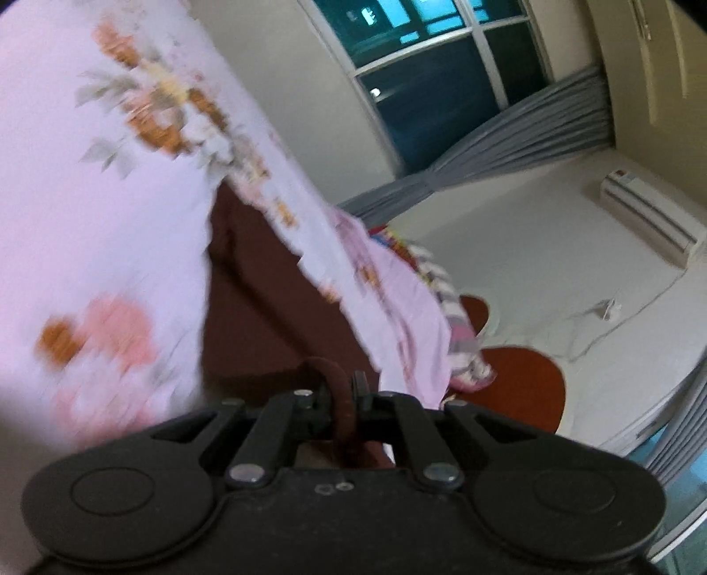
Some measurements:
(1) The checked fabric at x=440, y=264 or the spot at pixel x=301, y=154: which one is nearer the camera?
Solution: not in this picture
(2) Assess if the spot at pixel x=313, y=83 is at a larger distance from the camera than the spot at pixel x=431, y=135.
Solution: no
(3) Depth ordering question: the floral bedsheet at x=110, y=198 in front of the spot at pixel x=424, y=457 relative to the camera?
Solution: no
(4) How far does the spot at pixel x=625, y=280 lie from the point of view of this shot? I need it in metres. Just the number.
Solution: 1.25
